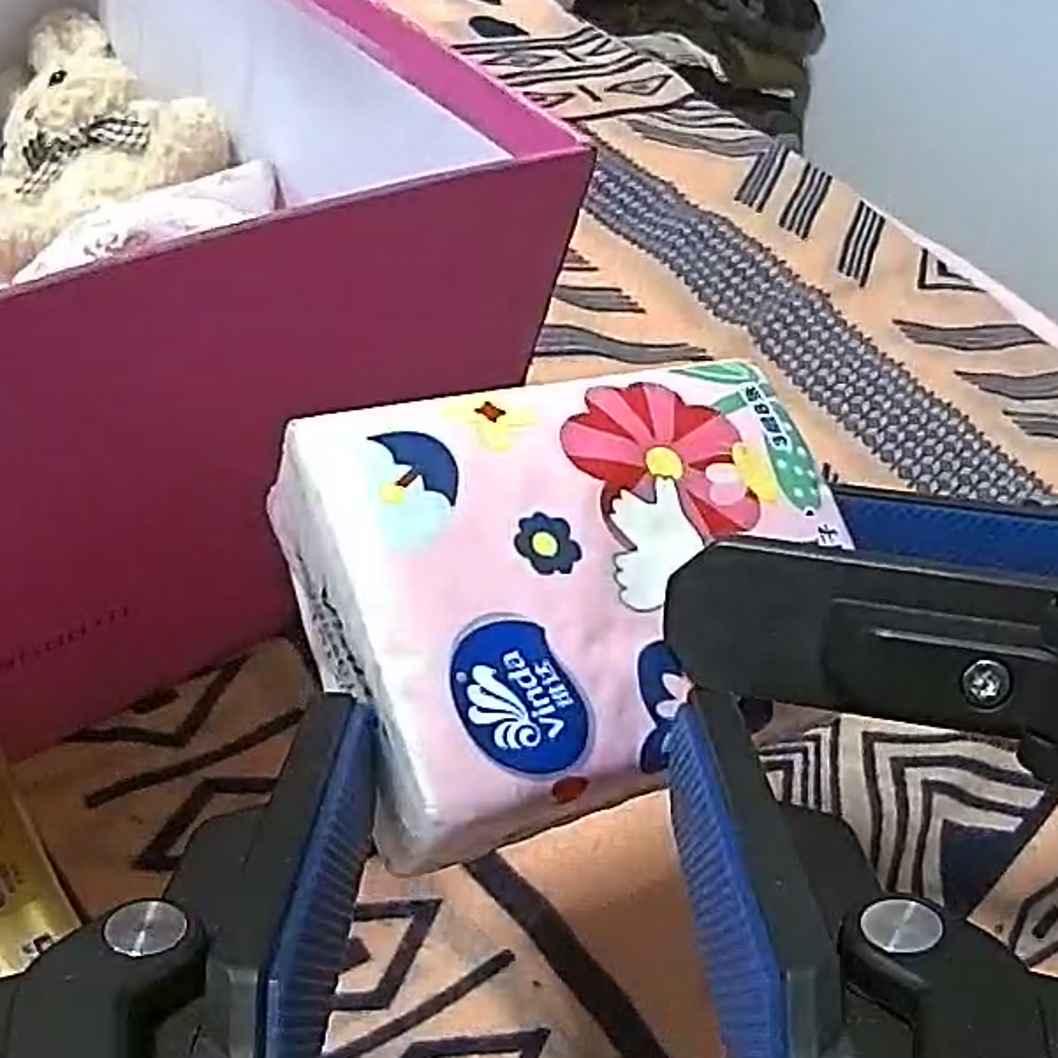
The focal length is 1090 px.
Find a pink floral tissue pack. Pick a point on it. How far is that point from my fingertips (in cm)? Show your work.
Where the fingertips would meet: at (527, 733), depth ≈ 13.1 cm
Pink floral tissue pack: at (479, 555), depth ≈ 12.4 cm
Forward = object depth - fingertip depth = 12.4 - 13.1 = -0.7 cm
Right of the fingertips ≈ -0.5 cm
Down from the fingertips ≈ -2.3 cm
Distance = √(forward² + right² + down²) = √((-0.7)² + (-0.5)² + (-2.3)²) = 2.5 cm
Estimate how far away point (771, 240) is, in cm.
41.2
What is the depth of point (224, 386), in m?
0.166
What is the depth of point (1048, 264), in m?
1.403
